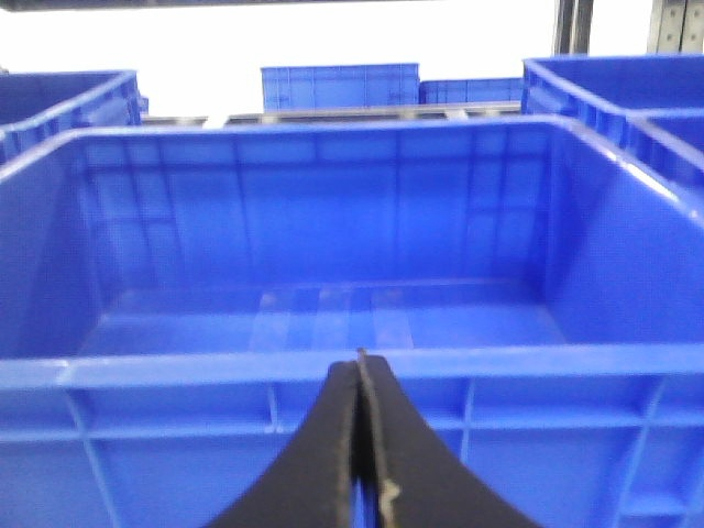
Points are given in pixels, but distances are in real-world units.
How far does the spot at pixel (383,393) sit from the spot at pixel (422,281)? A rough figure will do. 17 inches
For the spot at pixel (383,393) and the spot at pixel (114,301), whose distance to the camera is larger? the spot at pixel (114,301)
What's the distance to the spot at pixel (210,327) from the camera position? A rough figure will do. 19 inches
